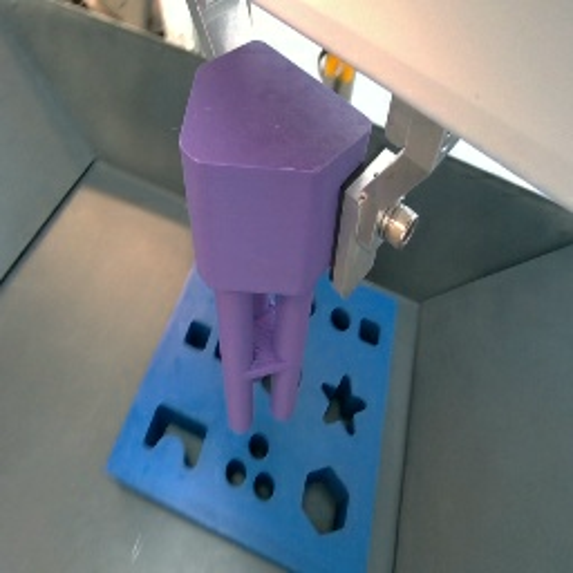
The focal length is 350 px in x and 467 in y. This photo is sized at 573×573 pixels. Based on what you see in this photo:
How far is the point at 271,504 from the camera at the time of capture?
29.9cm

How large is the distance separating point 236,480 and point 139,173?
0.353 metres

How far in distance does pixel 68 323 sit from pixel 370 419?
34.6 cm

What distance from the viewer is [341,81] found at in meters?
0.411

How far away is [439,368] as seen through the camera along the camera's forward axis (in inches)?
15.57

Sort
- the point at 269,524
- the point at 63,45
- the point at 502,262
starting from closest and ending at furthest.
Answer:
the point at 269,524
the point at 502,262
the point at 63,45

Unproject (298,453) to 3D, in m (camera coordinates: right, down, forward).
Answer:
(0.017, 0.115, 0.319)

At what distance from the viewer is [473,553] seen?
29.0 cm

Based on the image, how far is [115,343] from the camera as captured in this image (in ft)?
1.306

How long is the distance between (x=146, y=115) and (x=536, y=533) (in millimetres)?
522

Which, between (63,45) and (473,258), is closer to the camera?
(473,258)

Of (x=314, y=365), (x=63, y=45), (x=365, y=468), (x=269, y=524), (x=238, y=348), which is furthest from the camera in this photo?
(x=63, y=45)

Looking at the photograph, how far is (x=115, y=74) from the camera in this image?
17.36 inches

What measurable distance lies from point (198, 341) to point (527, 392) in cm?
32.7

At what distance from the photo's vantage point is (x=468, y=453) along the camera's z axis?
32.9cm

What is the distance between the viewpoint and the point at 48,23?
433 millimetres

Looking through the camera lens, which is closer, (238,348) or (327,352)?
(238,348)

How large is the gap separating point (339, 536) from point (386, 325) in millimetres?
170

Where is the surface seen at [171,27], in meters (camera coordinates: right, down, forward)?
(-0.136, -0.243, 0.434)

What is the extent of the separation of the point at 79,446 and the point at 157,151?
0.293 m

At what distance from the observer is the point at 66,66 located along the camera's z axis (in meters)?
0.456

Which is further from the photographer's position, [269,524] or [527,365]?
[527,365]

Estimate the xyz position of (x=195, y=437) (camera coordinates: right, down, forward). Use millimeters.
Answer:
(-85, 115, 354)
